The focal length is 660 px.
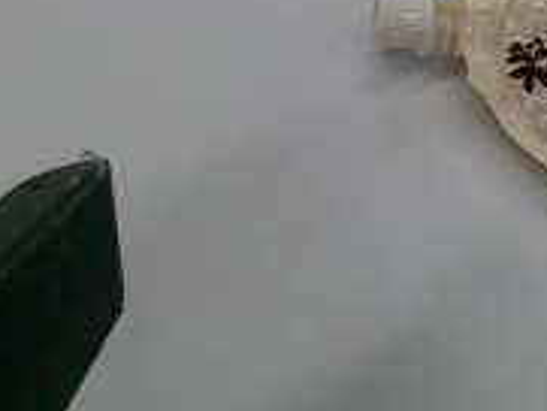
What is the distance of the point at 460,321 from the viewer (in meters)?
0.157

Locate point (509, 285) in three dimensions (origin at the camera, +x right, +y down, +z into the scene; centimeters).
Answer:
(5.8, 2.0, 15.9)

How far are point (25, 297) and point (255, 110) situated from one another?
5.47 inches

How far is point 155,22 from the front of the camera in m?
0.238

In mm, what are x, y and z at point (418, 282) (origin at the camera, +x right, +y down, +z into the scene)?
(37, 19, 164)

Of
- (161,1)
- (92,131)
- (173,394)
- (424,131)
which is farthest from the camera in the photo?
(161,1)

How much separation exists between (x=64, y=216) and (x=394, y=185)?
0.115m

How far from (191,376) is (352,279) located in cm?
4.5

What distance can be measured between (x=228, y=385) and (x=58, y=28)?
15.4 cm

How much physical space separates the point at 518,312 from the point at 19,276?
120 mm

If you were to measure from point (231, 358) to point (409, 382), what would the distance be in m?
0.043

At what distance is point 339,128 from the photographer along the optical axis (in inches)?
7.71

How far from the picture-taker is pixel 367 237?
0.572 feet

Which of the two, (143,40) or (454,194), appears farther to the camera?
(143,40)

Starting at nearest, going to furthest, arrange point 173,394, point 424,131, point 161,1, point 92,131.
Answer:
point 173,394 → point 424,131 → point 92,131 → point 161,1

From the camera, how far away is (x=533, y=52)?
0.188m

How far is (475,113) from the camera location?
18.9 centimetres

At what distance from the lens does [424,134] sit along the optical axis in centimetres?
18.9

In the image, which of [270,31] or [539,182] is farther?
[270,31]

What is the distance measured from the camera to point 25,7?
25.7 centimetres

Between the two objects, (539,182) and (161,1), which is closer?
(539,182)

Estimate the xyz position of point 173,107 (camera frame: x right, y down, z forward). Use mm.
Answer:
(-31, -32, 213)

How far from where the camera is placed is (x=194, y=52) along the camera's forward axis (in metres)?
0.226
